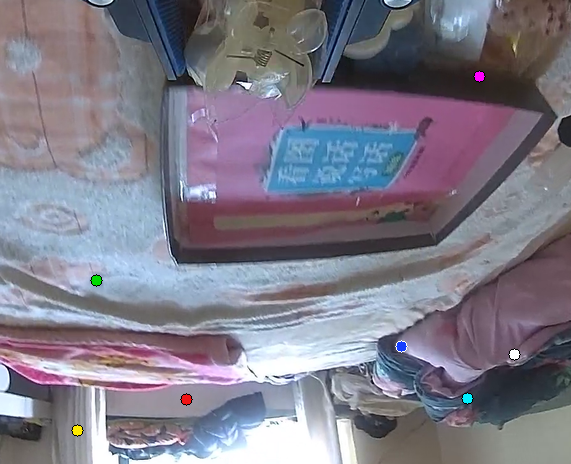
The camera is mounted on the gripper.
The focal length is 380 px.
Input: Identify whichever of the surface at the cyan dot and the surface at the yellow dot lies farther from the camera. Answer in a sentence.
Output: The surface at the yellow dot is the farther one.
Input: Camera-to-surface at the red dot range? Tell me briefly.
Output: About 100.3 in.
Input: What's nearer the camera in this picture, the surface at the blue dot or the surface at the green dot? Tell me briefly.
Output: the surface at the green dot
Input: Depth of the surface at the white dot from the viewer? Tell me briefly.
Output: Looks like 32.4 in.
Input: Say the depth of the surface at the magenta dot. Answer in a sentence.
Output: Its depth is about 9.2 in.
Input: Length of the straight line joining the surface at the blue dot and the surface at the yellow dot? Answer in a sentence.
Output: It comes to 92.0 in.
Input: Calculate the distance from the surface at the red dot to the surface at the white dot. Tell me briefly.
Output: Estimated: 91.8 in.
